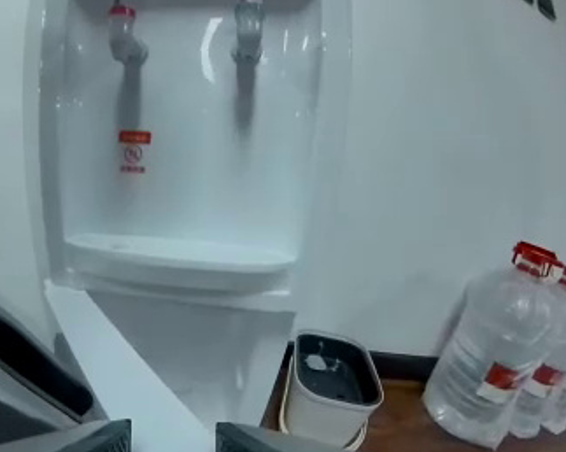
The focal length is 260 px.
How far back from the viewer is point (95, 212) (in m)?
0.235

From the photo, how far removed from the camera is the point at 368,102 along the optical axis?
63.4 cm

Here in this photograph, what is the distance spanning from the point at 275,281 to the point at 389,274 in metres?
0.550

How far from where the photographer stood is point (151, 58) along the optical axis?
0.756 feet

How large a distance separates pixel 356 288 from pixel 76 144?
68.0 centimetres

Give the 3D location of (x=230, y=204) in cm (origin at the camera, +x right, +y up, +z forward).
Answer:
(-5.1, 2.3, 26.6)

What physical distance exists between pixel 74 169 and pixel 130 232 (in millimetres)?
90

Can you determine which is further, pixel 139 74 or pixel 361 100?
pixel 361 100

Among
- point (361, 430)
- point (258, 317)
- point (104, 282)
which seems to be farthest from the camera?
point (361, 430)

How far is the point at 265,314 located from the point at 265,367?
80 mm

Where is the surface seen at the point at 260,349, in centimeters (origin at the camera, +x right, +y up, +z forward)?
(-2.2, -15.2, 31.0)

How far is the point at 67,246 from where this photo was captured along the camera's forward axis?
0.207 m

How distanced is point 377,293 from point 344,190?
0.934 feet

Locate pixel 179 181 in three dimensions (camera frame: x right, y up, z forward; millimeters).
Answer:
(-99, 48, 254)

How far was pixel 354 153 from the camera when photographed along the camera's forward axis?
0.649 metres

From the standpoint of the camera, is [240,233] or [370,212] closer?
[240,233]

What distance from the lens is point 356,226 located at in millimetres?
679

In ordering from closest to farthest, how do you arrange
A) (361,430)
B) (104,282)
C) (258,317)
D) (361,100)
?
(104,282) < (258,317) < (361,430) < (361,100)

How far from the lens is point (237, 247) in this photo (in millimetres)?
263

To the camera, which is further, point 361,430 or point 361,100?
point 361,100

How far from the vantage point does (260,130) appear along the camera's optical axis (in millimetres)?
261

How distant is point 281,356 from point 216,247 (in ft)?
0.558

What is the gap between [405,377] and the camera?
77.9cm
